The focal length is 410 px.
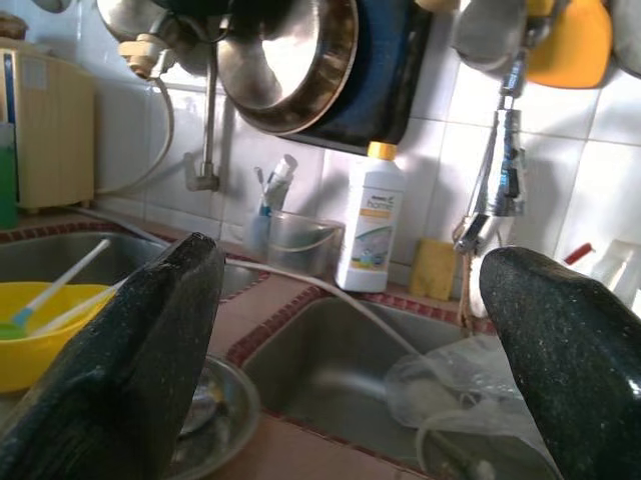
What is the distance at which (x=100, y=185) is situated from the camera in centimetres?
86.5

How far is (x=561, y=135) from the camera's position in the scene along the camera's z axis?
0.564m

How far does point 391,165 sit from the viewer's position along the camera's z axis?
0.578 meters

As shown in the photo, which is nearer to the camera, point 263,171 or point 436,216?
point 436,216

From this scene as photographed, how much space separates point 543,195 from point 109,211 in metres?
0.815

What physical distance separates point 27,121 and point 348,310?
2.059 ft

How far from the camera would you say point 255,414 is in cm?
27.0

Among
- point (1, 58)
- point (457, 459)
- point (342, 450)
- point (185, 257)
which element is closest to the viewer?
point (185, 257)

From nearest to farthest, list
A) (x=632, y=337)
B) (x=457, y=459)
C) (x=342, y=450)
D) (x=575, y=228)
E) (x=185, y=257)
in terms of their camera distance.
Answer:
(x=632, y=337), (x=185, y=257), (x=342, y=450), (x=457, y=459), (x=575, y=228)

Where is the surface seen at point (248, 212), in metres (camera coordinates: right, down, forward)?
(-0.134, -0.042, 0.755)

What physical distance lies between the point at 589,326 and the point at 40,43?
110.3 cm

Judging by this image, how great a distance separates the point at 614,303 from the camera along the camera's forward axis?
67 millimetres

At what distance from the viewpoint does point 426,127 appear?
24.66 inches

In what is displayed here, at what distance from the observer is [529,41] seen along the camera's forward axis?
1.726 ft

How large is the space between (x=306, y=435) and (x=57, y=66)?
765mm

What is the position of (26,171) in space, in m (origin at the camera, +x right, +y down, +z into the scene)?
(-0.511, -0.110, 0.698)

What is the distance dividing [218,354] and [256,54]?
1.494ft

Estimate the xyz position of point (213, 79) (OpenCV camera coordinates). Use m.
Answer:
(-0.187, -0.272, 0.704)

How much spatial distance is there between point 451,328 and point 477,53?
0.381 metres

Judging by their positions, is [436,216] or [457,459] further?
[436,216]

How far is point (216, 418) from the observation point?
0.932ft

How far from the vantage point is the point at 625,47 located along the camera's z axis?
1.667 feet

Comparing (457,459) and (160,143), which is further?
(160,143)
